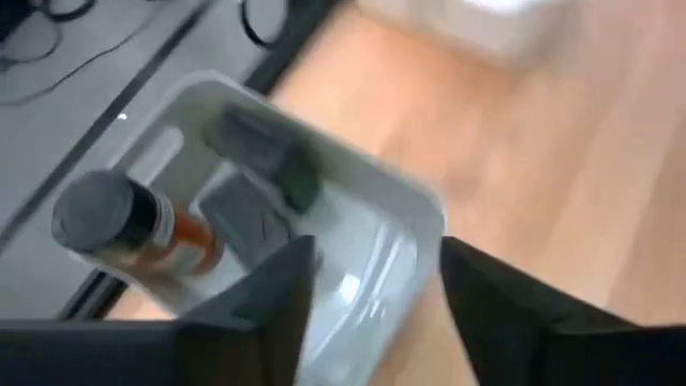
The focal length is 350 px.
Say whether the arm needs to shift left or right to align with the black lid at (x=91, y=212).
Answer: left
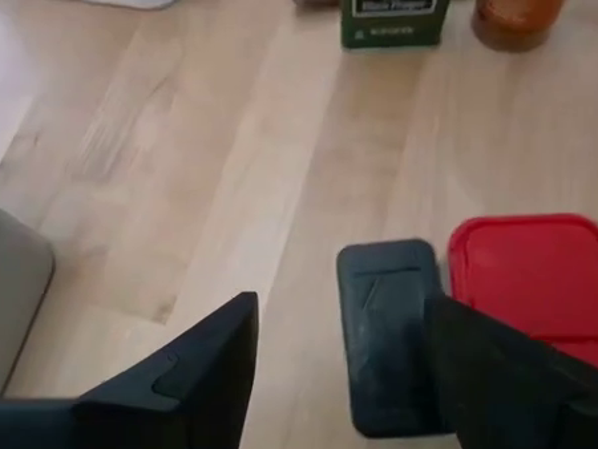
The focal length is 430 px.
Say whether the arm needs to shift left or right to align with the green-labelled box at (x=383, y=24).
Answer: right
